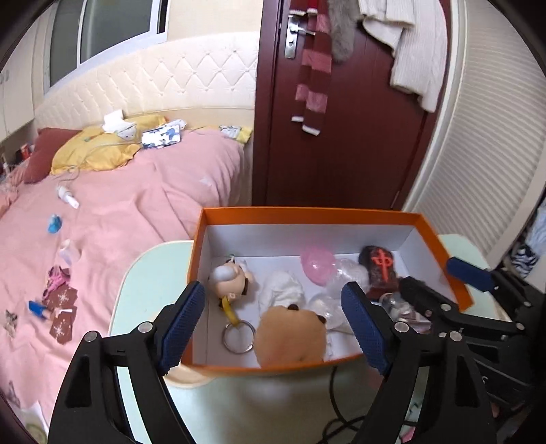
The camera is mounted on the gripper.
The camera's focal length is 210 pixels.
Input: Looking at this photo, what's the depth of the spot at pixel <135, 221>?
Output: Approximately 14.6 in.
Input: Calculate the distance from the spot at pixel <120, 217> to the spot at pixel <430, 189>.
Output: It's about 45.5 in.
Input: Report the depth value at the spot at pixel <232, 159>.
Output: I'd say 25.2 in.
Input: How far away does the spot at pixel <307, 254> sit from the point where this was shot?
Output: The depth is 8.3 in.
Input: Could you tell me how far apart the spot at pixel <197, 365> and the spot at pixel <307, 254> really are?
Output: Estimated: 6.0 in.
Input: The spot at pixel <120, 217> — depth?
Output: Its depth is about 15.0 in.
